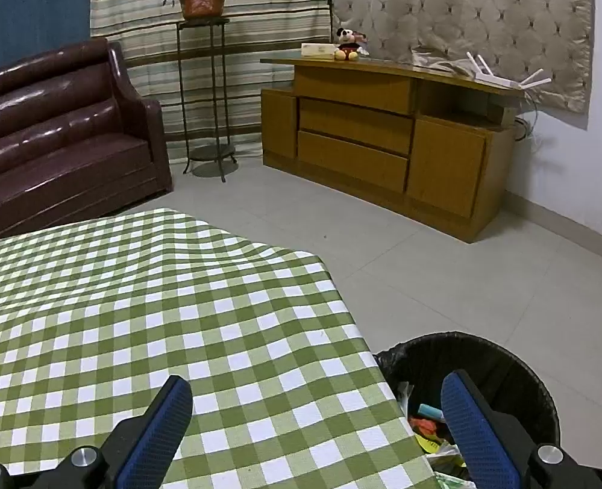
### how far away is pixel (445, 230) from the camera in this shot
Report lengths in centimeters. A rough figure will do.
154 centimeters.

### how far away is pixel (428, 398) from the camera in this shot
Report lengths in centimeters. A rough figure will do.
40 centimeters.

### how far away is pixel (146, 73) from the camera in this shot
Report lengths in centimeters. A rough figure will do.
205 centimeters.

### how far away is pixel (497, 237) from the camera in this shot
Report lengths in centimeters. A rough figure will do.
154 centimeters.

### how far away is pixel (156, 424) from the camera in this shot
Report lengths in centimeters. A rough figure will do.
8 centimeters.

